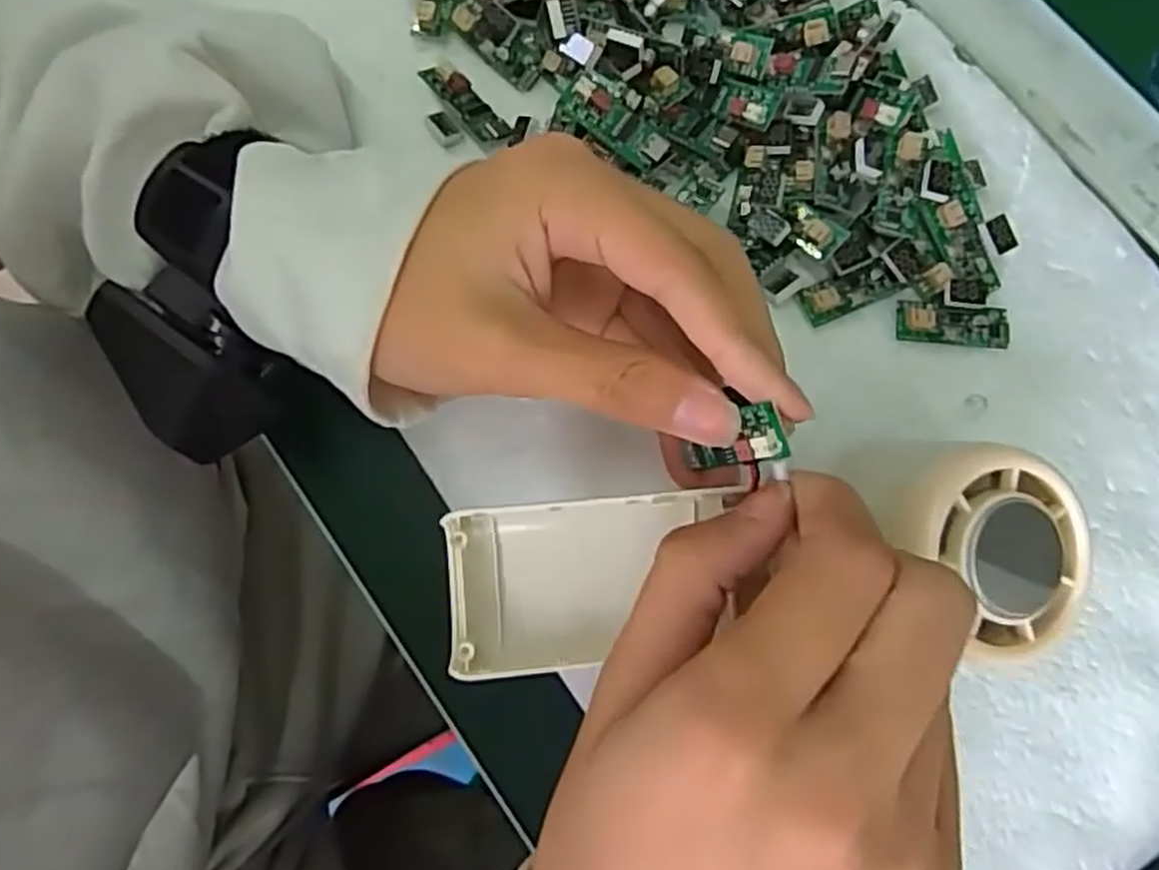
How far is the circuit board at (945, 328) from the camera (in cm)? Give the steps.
Opposite edges: (894, 321), (1009, 329)
True size ≈ 3.9 cm
Size in the image = √((1009 - 894)² + (329 - 321)²) = 115 px
Focal length ≈ 790 px
Depth = focal length × true size / size in the image = 790 × 3.9 / 115 = 26.8 cm
